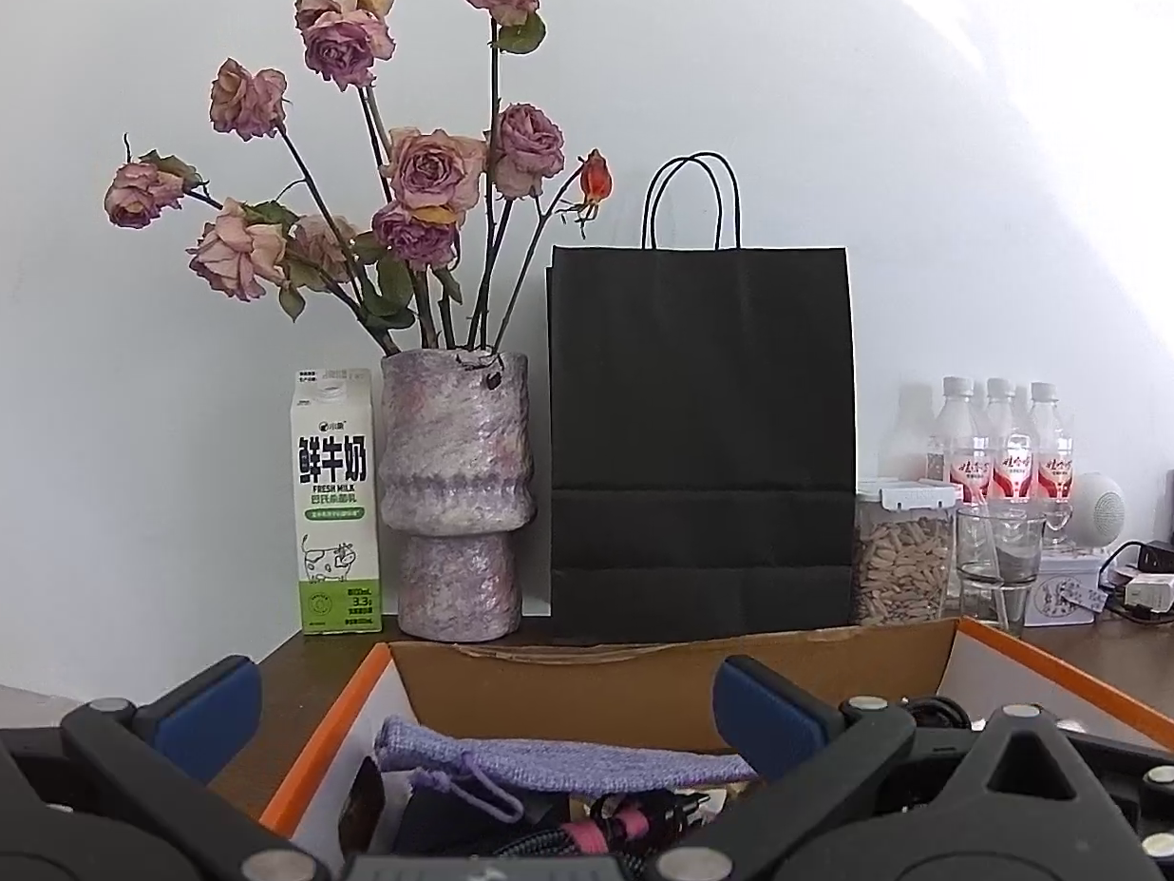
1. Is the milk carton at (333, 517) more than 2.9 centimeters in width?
yes
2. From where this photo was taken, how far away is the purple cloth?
The camera is 19.6 centimeters from the purple cloth.
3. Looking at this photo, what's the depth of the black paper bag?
Estimated at 54.4 centimeters.
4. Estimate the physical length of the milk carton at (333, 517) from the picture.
Estimated 23.1 centimeters.
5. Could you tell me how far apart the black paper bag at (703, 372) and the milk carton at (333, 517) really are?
My estimate is 33.0 centimeters.
